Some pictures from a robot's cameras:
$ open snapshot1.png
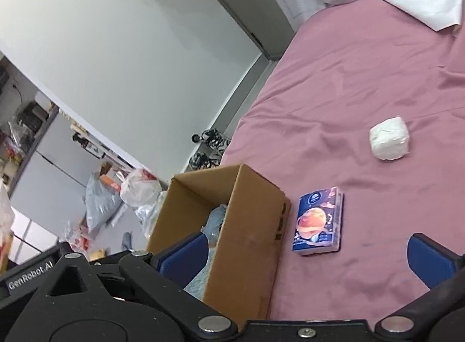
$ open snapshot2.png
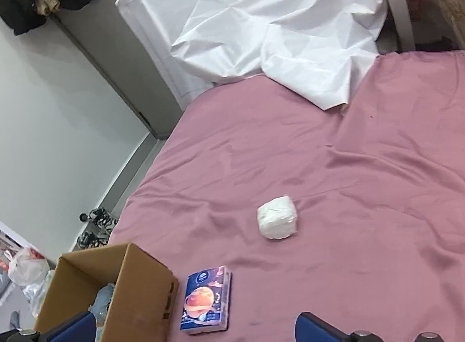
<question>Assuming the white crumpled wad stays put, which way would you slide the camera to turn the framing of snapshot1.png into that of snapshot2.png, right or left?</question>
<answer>right</answer>
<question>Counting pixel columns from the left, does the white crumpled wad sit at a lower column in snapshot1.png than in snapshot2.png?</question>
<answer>no</answer>
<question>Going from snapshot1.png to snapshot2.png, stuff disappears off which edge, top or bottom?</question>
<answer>bottom</answer>
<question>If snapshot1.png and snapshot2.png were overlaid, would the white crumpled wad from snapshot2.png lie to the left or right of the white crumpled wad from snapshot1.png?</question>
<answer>left</answer>
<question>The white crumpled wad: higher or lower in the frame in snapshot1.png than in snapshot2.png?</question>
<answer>higher</answer>
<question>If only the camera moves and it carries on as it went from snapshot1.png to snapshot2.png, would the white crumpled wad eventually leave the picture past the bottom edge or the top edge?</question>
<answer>the bottom edge</answer>
